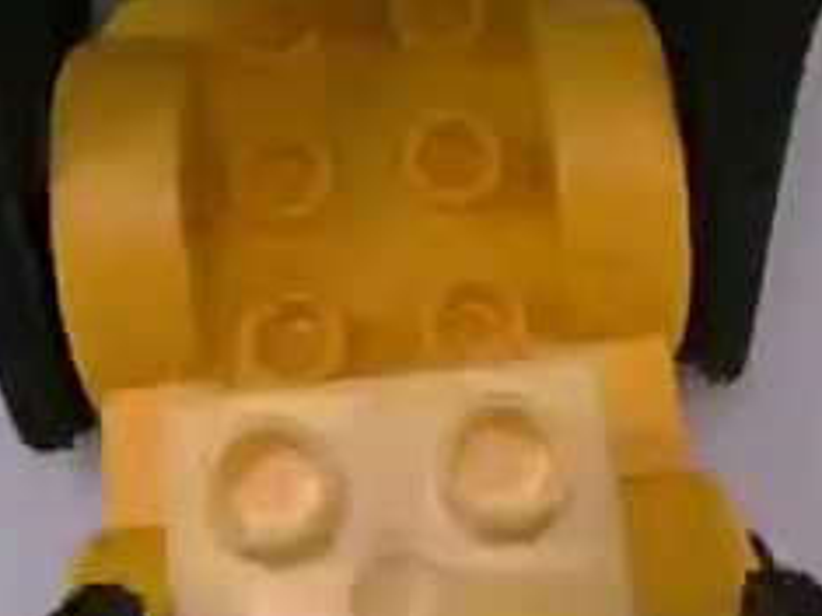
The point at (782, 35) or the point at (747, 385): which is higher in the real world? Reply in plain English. Of the point at (782, 35) and the point at (747, 385), the point at (782, 35) is higher.
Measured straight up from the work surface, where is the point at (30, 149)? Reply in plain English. Measured up from the work surface, the point at (30, 149) is at 3.0 centimeters.
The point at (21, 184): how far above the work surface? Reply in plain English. Measured up from the work surface, the point at (21, 184) is at 3.0 centimeters.
